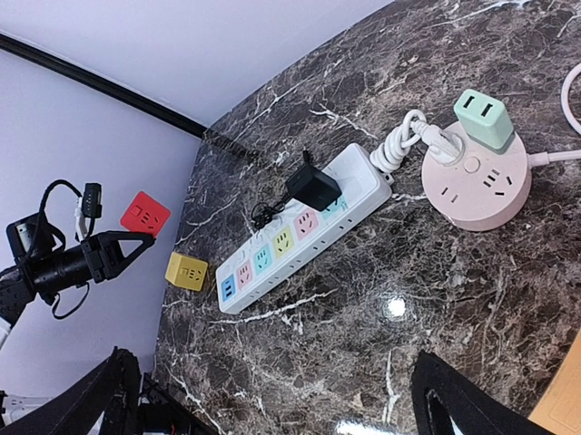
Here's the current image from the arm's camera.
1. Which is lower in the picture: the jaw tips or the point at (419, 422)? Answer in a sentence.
In the picture, the point at (419, 422) appears lower than the jaw tips.
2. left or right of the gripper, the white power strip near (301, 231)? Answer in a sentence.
From the hand's current position, the white power strip near (301, 231) is to the right.
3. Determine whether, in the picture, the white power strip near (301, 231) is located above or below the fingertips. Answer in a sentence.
The white power strip near (301, 231) appears above the fingertips in the picture.
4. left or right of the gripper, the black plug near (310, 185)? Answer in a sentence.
From the hand's current position, the black plug near (310, 185) is to the right.
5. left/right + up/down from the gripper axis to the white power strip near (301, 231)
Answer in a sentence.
In gripper coordinates, pointing the fingers straight at the white power strip near (301, 231) calls for a shift of 22mm right and 85mm down.
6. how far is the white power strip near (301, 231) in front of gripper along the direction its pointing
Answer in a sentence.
The along-axis distance from the fingertips to the white power strip near (301, 231) works out to 261mm.
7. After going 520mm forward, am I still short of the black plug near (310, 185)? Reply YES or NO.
NO
